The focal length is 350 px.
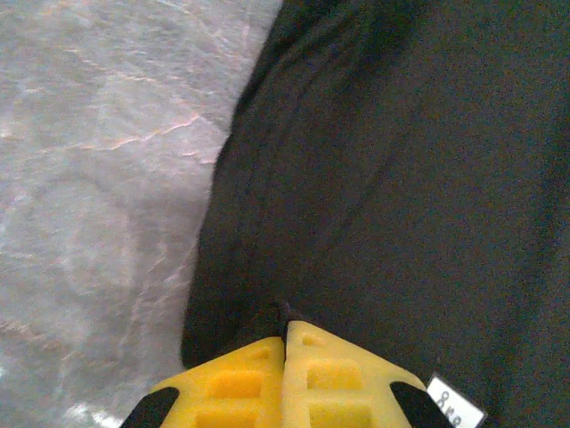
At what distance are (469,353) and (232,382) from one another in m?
0.126

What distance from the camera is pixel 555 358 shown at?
161mm

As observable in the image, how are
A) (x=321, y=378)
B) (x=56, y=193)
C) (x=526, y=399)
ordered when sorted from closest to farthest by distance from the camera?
(x=321, y=378) < (x=56, y=193) < (x=526, y=399)

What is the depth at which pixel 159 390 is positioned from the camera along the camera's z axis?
0.205ft

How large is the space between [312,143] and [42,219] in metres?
0.095

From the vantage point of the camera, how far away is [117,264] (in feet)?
0.379

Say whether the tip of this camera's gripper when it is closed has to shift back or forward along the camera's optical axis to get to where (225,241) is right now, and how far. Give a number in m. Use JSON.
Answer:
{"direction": "forward", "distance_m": 0.030}

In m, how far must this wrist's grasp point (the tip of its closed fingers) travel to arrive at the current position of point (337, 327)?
0.048

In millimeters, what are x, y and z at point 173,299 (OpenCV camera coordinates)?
(-37, 29, 120)

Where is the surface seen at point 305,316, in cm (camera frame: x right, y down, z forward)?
(0.9, 3.8, 13.1)

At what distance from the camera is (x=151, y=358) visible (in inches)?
4.65

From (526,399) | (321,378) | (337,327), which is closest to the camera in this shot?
(321,378)

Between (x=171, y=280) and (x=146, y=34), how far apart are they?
85 mm

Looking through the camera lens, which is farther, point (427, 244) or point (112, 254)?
point (427, 244)

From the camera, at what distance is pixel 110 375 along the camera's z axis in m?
0.115

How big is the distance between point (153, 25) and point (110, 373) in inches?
4.65

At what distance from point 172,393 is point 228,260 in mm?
64

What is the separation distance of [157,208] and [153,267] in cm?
2.0

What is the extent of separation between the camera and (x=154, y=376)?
118 millimetres

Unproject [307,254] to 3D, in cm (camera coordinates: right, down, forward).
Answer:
(1.0, 1.5, 13.3)

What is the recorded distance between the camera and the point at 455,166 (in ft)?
0.505

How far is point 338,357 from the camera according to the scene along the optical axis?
0.073 m

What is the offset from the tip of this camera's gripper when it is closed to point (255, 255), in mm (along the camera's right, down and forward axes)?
(-10, -20, 33)

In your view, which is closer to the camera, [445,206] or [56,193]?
[56,193]

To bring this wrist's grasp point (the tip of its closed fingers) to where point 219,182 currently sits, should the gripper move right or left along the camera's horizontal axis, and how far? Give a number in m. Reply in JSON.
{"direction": "left", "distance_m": 0.023}

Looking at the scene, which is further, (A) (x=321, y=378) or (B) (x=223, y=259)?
(B) (x=223, y=259)

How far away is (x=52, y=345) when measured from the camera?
0.361ft
